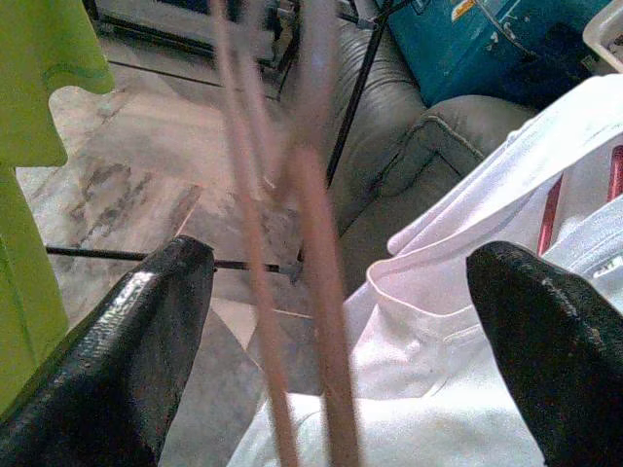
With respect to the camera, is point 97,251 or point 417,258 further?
point 97,251

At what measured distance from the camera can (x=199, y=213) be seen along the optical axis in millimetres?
956

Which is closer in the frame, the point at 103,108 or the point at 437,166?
the point at 437,166

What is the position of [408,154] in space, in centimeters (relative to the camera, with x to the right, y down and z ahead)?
(17.0, -13.3, 69.1)

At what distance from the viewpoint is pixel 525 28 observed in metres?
0.577

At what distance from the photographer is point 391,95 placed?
2.480ft

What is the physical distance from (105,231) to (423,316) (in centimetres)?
77.2

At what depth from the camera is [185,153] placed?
103.1 cm

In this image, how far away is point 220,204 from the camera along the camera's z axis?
0.991 meters

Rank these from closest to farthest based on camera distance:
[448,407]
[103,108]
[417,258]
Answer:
[448,407] → [417,258] → [103,108]

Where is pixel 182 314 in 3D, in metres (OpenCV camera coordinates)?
(-0.026, 0.017, 0.080)

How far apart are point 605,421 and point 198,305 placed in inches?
3.12

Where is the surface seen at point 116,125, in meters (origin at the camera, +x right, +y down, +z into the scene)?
(-0.501, -0.268, 0.998)

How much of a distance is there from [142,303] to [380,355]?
0.307m

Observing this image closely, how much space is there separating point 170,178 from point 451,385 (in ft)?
2.861

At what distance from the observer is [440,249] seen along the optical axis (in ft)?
1.109

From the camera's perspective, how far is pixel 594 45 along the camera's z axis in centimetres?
56.6

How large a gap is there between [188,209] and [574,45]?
2.687 ft

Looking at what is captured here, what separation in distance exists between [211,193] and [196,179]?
54 mm

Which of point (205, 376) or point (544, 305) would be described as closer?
point (544, 305)

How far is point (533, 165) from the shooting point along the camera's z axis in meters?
0.354

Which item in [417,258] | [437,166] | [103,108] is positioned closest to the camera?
[417,258]

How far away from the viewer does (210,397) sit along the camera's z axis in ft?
2.470
